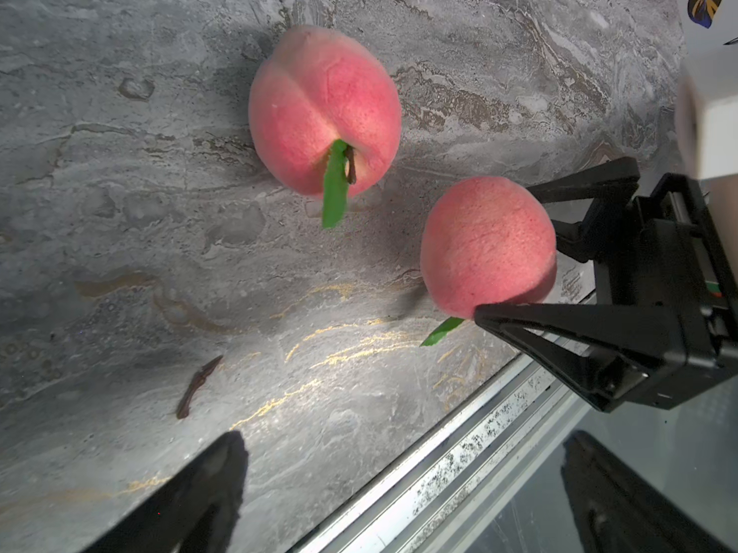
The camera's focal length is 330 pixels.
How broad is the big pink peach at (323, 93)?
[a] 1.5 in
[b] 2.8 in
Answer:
b
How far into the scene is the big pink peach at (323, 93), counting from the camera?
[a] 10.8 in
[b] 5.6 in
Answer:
b
